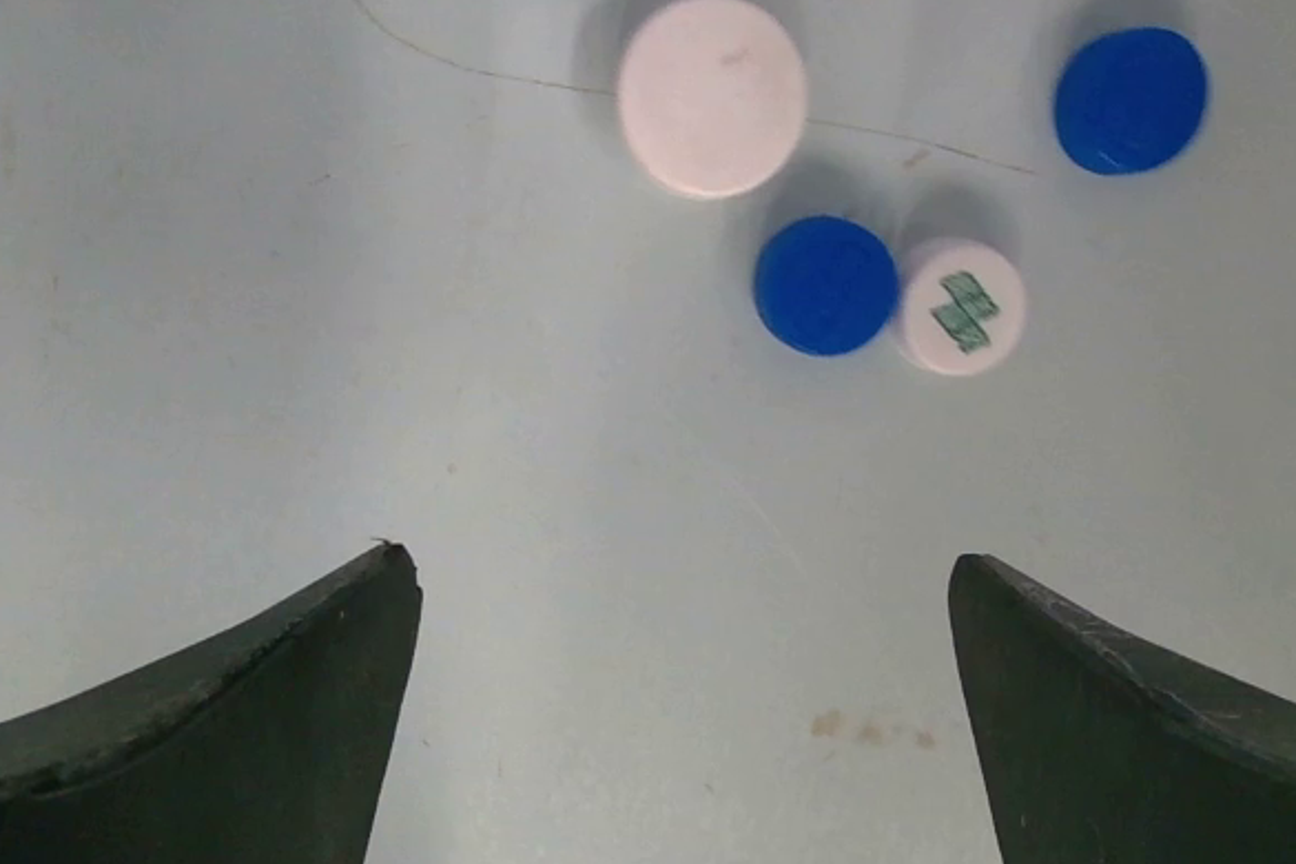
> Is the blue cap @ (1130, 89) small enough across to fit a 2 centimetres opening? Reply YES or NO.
NO
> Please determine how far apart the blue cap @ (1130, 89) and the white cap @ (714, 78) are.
about 9.0 centimetres
